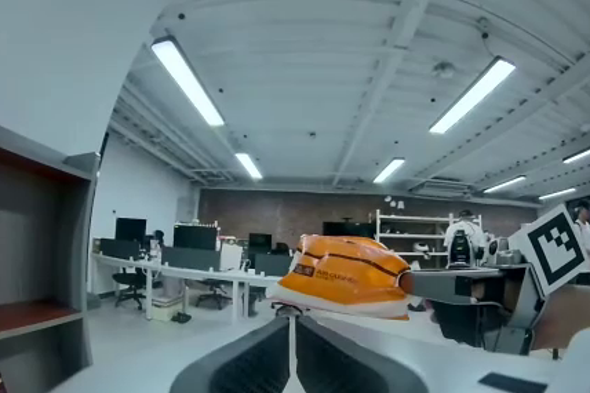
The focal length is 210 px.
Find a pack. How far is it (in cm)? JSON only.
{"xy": [342, 276], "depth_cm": 19.5}
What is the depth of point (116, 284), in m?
2.831
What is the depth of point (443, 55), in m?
1.473
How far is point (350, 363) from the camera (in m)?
0.067
